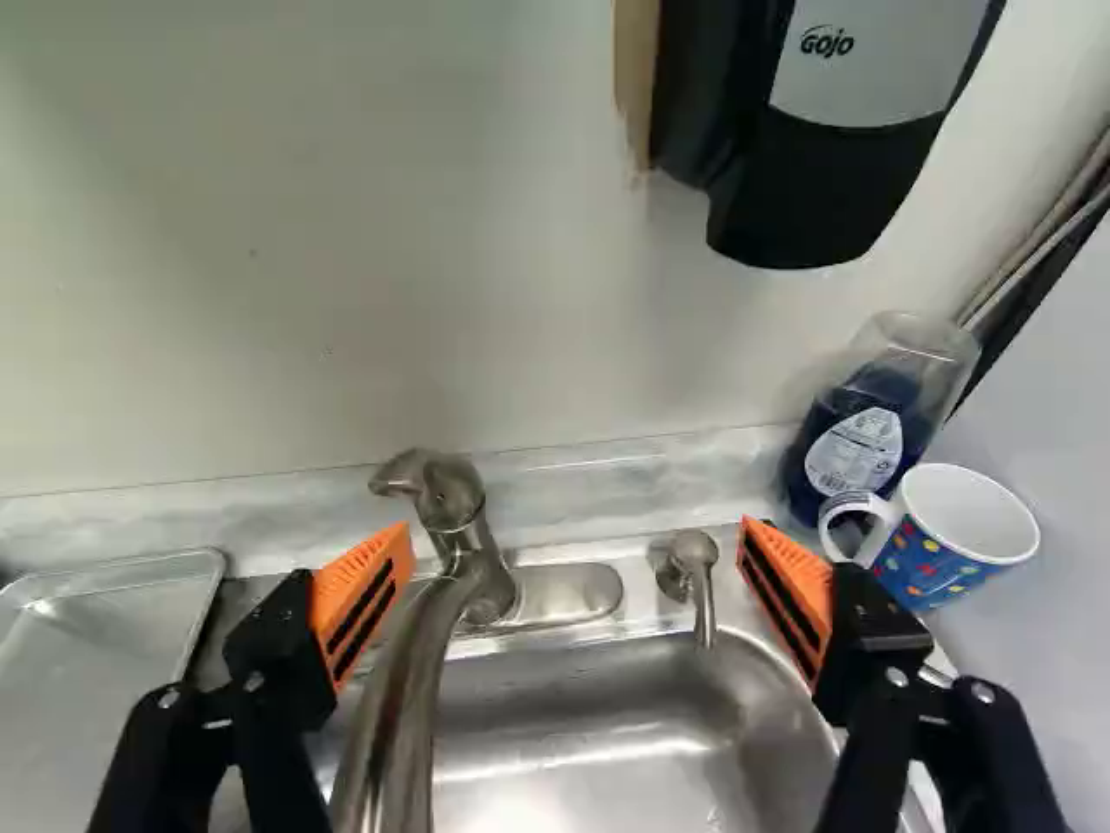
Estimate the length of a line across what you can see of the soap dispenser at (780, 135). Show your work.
Real size ≈ 13.0 cm
Edge pixels: (652, 135), (937, 135)
Size in the image = 937 − 652 = 285 px
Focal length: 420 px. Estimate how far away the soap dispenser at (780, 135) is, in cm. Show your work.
Depth = focal length × real size / size in the image = 420 × 13.0 / 285 = 19.2 cm
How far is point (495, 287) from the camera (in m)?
0.29
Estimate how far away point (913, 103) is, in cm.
16.0
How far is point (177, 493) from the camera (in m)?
0.39
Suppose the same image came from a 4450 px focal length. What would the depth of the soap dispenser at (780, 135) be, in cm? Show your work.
Depth = focal length × real size / size in the image = 4450 × 13.0 / 285 = 203.0 cm
